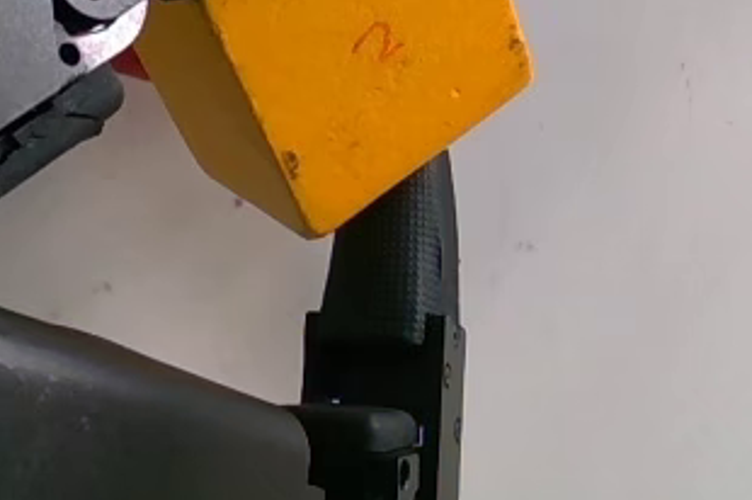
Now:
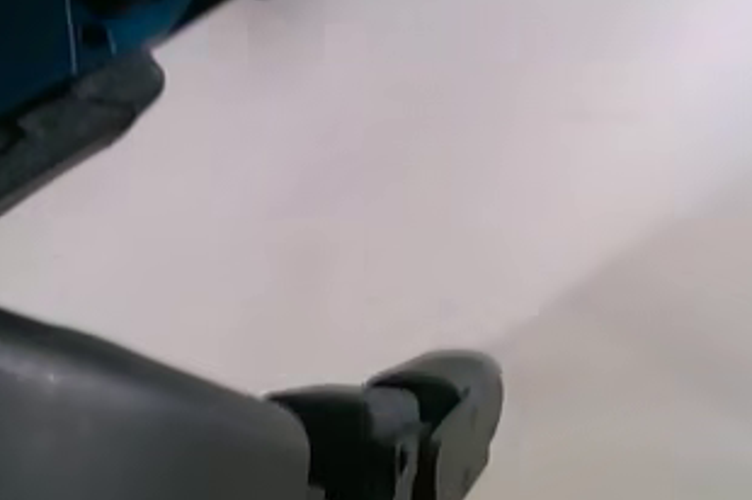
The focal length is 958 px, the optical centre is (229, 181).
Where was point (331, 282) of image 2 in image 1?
out of view
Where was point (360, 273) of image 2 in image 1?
out of view
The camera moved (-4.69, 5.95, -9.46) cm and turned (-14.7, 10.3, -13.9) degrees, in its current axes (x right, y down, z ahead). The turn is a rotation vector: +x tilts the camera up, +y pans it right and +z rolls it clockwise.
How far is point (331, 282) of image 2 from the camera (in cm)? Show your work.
Match in image 1: out of view, so can't triangulate
Depth by eye ≈ 58.1 cm
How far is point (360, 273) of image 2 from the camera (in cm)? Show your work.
Match in image 1: out of view, so can't triangulate
Depth by eye ≈ 59.2 cm
